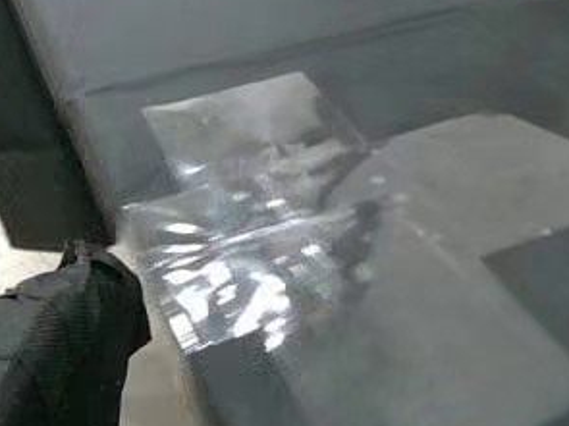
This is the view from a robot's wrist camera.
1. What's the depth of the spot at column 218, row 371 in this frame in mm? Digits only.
167
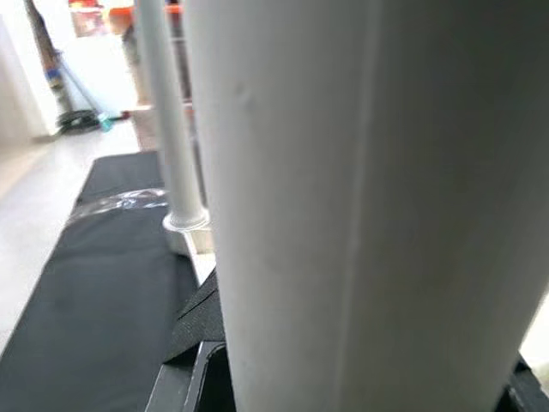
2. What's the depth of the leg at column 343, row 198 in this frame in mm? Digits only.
44
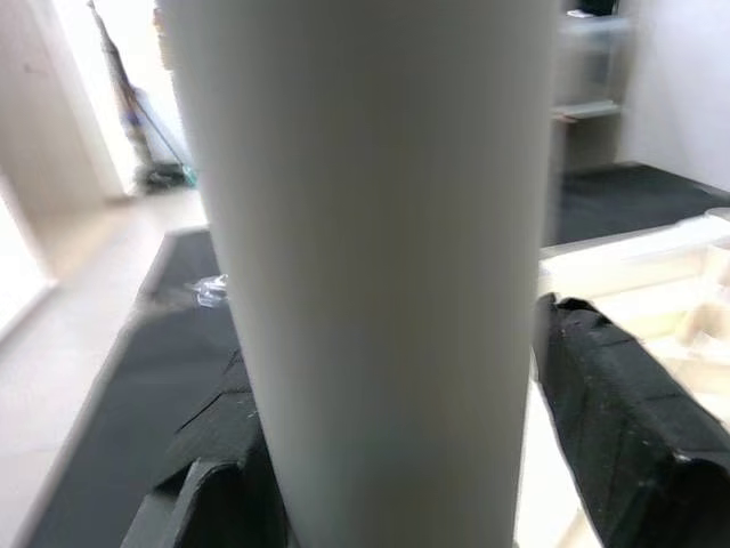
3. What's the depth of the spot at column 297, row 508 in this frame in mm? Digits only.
62
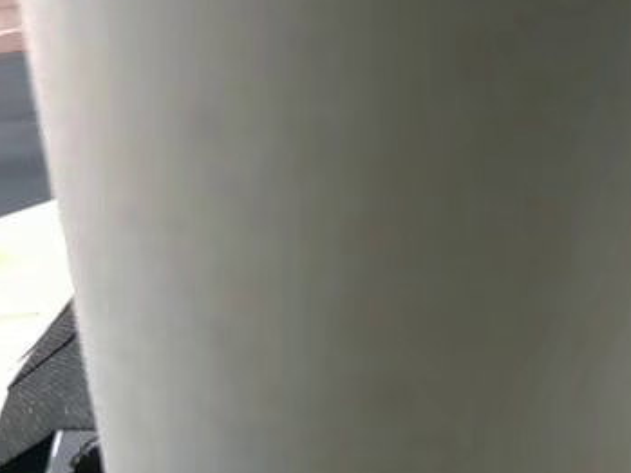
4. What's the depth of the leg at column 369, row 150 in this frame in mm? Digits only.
42
